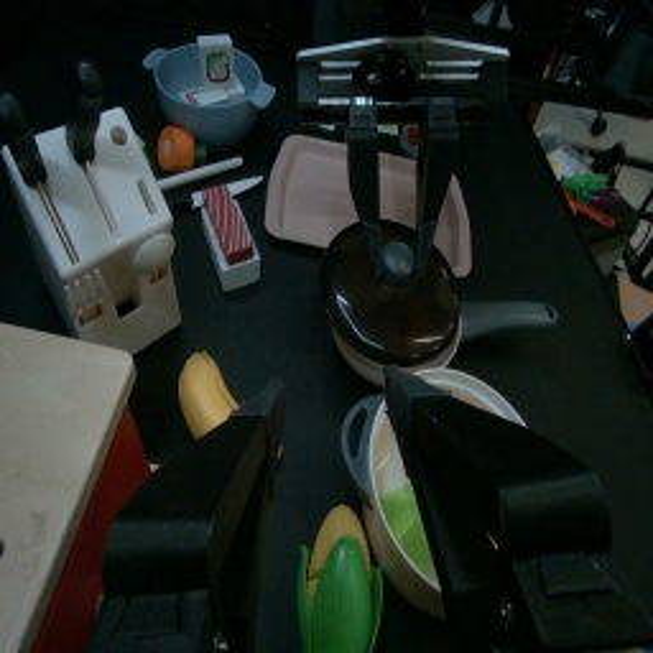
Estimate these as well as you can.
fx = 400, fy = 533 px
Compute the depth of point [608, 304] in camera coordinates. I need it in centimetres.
50.6 centimetres
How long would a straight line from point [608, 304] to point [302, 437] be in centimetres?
41.8 centimetres
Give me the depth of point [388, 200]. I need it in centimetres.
55.1 centimetres
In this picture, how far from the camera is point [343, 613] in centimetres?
24.1 centimetres
